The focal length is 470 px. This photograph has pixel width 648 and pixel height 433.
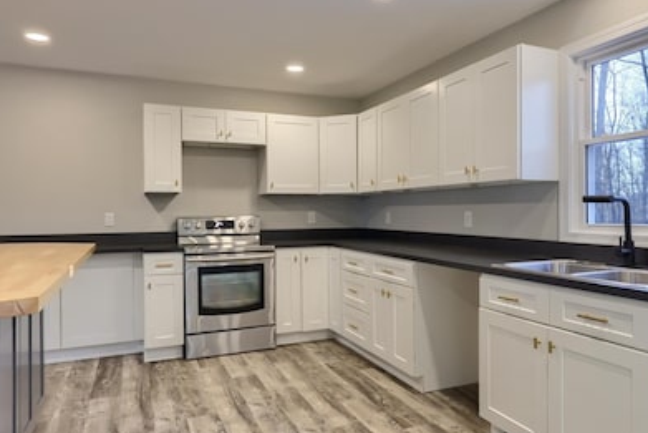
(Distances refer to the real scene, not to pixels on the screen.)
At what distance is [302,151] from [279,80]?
69cm

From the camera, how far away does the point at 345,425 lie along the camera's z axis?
2.58 m

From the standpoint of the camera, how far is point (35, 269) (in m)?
1.68

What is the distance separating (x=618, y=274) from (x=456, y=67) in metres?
2.01

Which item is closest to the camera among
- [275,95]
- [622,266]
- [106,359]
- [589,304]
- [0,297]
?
[0,297]

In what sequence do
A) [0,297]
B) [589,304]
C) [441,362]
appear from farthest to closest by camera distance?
[441,362]
[589,304]
[0,297]

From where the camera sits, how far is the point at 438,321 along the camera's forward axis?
3.05 metres

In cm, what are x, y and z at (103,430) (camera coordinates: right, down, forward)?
(-119, 116, 260)

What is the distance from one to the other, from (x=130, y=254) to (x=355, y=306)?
1893 millimetres

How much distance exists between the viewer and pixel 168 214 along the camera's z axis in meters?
4.38

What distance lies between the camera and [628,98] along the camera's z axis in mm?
2426

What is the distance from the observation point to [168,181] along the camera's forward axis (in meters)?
4.13

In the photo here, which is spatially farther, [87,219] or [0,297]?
[87,219]

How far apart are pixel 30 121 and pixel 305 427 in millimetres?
3339

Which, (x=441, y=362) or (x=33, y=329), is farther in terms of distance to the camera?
(x=441, y=362)

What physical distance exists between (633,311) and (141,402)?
2.74 m

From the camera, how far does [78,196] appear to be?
13.5 ft

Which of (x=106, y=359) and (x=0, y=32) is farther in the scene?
(x=106, y=359)

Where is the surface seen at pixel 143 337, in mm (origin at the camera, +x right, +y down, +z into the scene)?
(-1471, 991, 3906)

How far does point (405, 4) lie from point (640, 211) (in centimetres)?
174

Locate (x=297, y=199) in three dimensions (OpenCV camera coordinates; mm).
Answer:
(-263, -172, 4847)

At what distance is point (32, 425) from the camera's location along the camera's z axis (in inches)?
98.4

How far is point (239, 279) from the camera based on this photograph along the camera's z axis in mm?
3981
